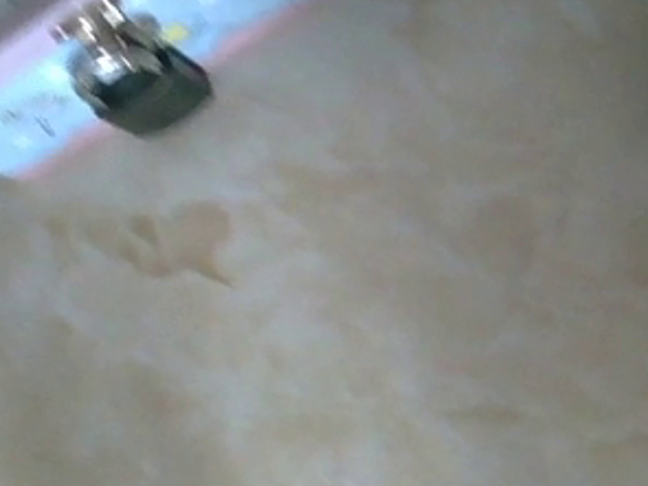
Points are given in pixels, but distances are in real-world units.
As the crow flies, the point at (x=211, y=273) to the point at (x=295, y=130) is 5.5 centimetres.
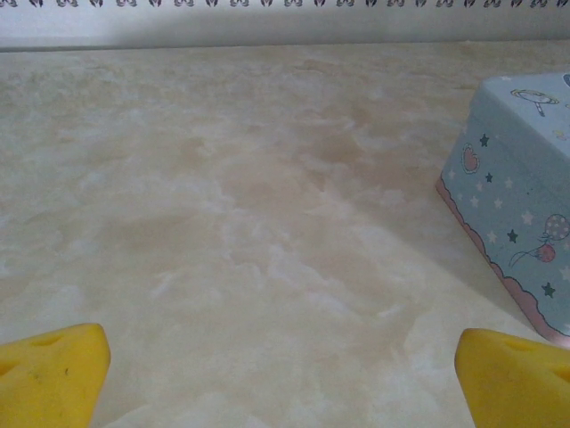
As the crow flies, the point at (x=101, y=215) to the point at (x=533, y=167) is 23.6 centimetres.
